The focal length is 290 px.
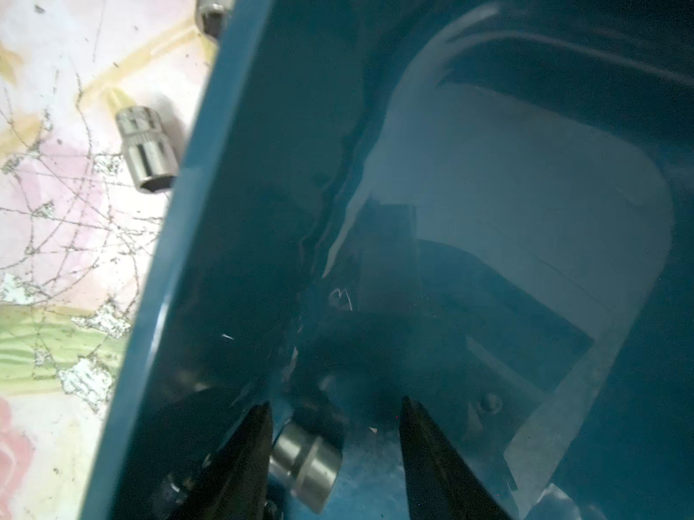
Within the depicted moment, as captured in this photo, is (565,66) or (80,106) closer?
(565,66)

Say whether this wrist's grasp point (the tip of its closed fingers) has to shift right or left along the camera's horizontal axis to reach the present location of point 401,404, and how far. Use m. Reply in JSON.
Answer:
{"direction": "right", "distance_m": 0.024}

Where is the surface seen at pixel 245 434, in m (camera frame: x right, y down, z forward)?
(-0.027, 0.043, 0.077)

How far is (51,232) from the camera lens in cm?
12.3

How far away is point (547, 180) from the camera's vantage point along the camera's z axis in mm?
94

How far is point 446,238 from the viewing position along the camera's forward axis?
0.327 feet

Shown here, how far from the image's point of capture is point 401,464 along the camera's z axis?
4.31 inches

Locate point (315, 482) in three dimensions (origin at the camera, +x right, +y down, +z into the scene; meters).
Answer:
(-0.011, 0.069, 0.098)

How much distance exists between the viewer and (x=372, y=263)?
0.104m

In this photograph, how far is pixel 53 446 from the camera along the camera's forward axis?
0.438 ft

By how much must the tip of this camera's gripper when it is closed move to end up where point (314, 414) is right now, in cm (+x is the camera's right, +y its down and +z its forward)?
(-0.8, 0.6, 1.6)

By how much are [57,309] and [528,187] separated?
0.197 meters

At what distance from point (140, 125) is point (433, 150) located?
0.102 meters

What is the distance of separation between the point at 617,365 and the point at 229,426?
125 mm

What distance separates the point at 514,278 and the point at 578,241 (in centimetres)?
2.1

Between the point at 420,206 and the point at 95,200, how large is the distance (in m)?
0.134

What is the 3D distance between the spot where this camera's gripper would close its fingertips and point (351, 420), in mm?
17

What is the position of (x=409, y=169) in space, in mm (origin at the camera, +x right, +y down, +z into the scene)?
(21, -29, 99)

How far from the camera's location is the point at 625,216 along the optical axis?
0.304 feet

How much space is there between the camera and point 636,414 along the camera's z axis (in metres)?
0.098

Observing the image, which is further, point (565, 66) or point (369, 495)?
point (369, 495)

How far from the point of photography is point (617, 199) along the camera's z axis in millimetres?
92

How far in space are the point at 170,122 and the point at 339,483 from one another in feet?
0.483

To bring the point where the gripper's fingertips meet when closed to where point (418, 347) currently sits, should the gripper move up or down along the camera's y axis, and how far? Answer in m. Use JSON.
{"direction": "up", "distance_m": 0.021}

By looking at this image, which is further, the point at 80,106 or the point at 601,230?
the point at 80,106
